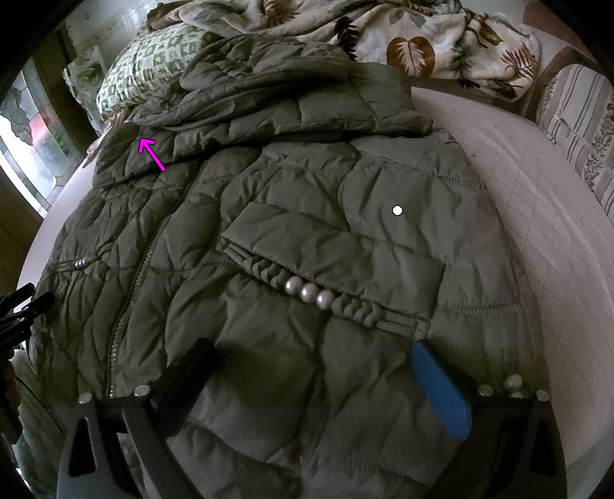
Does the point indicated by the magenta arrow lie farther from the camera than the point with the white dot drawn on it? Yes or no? yes
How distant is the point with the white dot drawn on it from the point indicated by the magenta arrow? About 30.3 centimetres.
